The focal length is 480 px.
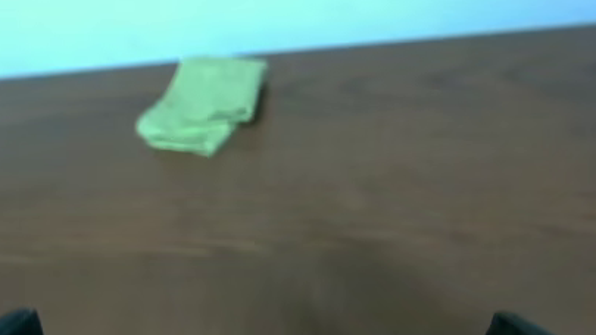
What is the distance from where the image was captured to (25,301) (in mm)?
428

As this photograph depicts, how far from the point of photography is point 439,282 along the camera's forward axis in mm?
419

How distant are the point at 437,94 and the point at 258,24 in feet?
0.905

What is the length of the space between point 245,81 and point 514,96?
0.323 m

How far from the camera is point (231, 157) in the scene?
1.802 ft

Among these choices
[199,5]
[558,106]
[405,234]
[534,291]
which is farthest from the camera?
[199,5]

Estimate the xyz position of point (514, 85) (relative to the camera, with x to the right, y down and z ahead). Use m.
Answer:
(0.261, -0.099, 0.601)

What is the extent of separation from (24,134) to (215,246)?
0.344 m

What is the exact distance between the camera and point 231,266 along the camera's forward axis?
1.456ft

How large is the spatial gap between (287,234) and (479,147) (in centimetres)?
23.1

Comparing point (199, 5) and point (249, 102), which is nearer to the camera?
point (249, 102)

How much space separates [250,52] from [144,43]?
162 millimetres

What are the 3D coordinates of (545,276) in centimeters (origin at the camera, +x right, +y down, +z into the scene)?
(20.6, 9.2, 41.6)

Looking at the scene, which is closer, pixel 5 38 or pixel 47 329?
pixel 47 329

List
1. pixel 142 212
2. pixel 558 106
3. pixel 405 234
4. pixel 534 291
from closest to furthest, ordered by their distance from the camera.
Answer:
1. pixel 534 291
2. pixel 405 234
3. pixel 142 212
4. pixel 558 106

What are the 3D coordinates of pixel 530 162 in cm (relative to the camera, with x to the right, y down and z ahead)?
(23.7, -0.5, 51.0)

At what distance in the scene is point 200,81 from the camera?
0.609 meters

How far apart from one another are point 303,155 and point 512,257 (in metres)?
0.231

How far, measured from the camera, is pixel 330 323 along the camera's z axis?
39.8cm

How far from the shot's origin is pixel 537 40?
66.6cm

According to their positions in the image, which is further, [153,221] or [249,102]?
[249,102]

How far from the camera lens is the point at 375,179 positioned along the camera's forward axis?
509mm

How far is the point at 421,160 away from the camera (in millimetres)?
523
